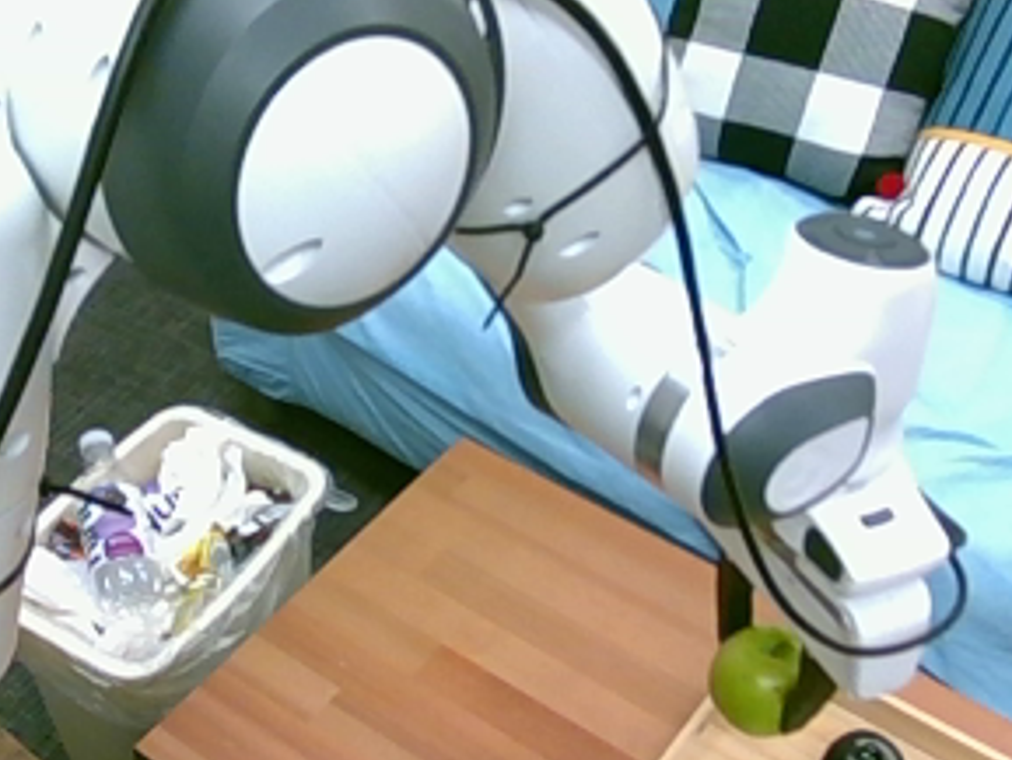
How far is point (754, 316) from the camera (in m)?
0.695
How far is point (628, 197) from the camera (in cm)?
49.6
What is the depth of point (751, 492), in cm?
68.7
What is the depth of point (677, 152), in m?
0.503
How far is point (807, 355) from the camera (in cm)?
68.4
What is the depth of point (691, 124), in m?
0.512
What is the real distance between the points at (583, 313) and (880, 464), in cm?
19.5
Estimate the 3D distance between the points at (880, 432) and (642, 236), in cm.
31.1
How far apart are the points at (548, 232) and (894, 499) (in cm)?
36.9
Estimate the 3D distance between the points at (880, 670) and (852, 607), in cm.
5.2
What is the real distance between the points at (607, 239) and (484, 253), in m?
0.045
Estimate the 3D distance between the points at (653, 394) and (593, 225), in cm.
21.8
